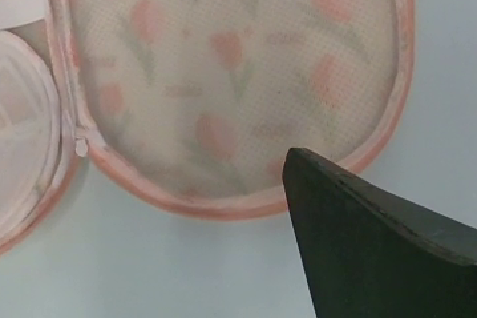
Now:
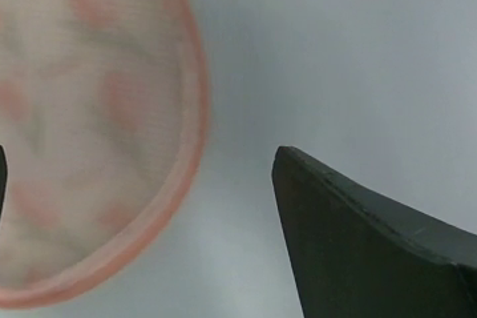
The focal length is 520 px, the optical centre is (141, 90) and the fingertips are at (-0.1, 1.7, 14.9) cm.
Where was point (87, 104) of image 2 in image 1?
[298, 73]
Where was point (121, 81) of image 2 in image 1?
[336, 66]
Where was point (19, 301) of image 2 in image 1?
[173, 205]
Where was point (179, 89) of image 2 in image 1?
[390, 86]
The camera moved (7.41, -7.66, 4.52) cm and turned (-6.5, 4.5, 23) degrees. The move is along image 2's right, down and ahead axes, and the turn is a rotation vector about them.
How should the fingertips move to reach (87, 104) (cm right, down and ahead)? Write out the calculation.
In image 1: (298, 73)
Lens distortion: small
Without the rotation = (298, 73) rotated by (6.5, -4.5, -23) degrees = (227, -36)
Disparity in x = 227 - 87 = 140 px
Pixels from centre = 227 - 141 = 86 px
Depth = (focal length * move right - pixels from centre * move ahead) / disparity = (520 * 7.41 - 86 * 4.52) / 140 = (3853.2 - 388.72) / 140 = 3464.48 / 140 = 24.7 cm
Right of the camera = (x - centre x) * depth / focal length = (87 - 141) * 24.7 / 520 = -2.6 cm
Down from the camera = (y - centre y) * depth / focal length = (104 - 90) * 24.7 / 520 = 0.7 cm
From the fingertips = (right, down, depth) - fingertips = (-2.6, 0.7, 24.7) - (-0.1, 1.7, 14.9) = (-2.5, -1.0, 9.8) cm
If I closed now, would that point be between the fingertips? no
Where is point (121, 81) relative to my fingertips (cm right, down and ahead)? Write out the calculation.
In image 1: (336, 66)
Lens distortion: small
Without the rotation = (336, 66) rotated by (6.5, -4.5, -23) degrees = (259, -57)
Disparity in x = 259 - 121 = 138 px
Pixels from centre = 259 - 141 = 118 px
Depth = (focal length * move right - pixels from centre * move ahead) / disparity = (520 * 7.41 - 118 * 4.52) / 138 = (3853.2 - 533.36) / 138 = 3319.84 / 138 = 24.1 cm
Right of the camera = (x - centre x) * depth / focal length = (121 - 141) * 24.1 / 520 = -0.9 cm
Down from the camera = (y - centre y) * depth / focal length = (81 - 90) * 24.1 / 520 = -0.4 cm
From the fingertips = (right, down, depth) - fingertips = (-0.9, -0.4, 24.1) - (-0.1, 1.7, 14.9) = (-0.8, -2.1, 9.2) cm
If I closed now, would that point be between the fingertips? no
